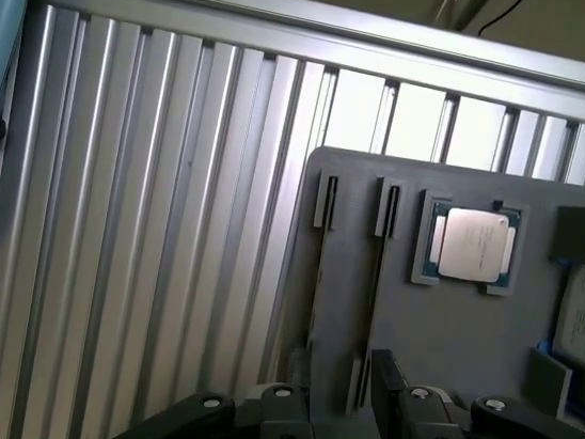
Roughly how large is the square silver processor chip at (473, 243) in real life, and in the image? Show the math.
Actual span ≈ 4.2 cm
Edge pixels: (469, 280), (478, 210)
Apparent span = √((478 − 469)² + (280 − 210)²) = 71 px
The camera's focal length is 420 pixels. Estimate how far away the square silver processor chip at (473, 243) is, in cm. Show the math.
Distance = focal length × actual span ÷ apparent span = 420 × 4.2 ÷ 71 = 24.8 cm
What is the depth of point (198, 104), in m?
0.271
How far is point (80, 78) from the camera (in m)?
0.267
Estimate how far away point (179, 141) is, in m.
0.271
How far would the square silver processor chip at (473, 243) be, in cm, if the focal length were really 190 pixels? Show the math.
Distance = focal length × actual span ÷ apparent span = 190 × 4.2 ÷ 71 = 11.2 cm
